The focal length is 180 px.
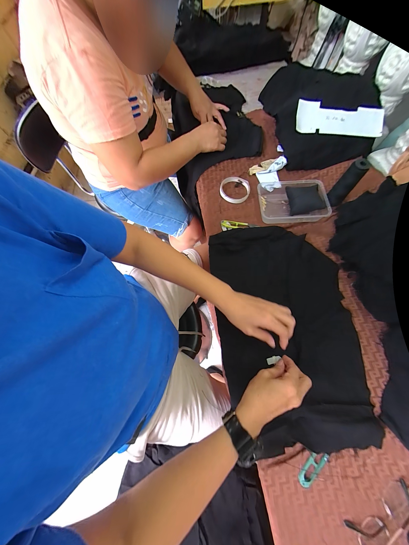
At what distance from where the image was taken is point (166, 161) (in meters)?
0.50

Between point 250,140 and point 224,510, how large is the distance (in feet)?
3.36

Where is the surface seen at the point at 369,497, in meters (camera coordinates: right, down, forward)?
(0.289, 0.393, 0.316)

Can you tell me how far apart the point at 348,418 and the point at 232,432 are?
0.24m

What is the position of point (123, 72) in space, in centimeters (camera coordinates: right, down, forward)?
(-18.2, -45.2, 40.9)

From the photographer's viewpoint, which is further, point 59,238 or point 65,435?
point 59,238

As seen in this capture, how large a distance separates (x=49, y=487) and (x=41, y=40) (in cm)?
66.9

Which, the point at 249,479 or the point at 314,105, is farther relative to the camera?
the point at 314,105

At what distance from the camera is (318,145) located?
514 millimetres

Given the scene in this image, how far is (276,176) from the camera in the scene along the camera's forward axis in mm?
535

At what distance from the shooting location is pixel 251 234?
472mm

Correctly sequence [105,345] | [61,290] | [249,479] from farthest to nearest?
1. [249,479]
2. [105,345]
3. [61,290]

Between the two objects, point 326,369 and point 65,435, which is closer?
point 65,435

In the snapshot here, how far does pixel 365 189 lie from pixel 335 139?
0.544 ft

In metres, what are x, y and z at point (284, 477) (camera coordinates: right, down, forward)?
(0.145, 0.374, 0.329)

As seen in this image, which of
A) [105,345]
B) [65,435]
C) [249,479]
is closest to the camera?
[65,435]

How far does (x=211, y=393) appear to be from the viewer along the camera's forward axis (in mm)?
473

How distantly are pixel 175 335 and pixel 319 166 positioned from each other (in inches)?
24.94

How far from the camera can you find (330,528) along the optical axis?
1.006ft

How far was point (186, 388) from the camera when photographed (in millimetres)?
453

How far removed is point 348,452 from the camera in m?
0.34

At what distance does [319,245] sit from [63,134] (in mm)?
769

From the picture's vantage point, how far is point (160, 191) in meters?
0.69
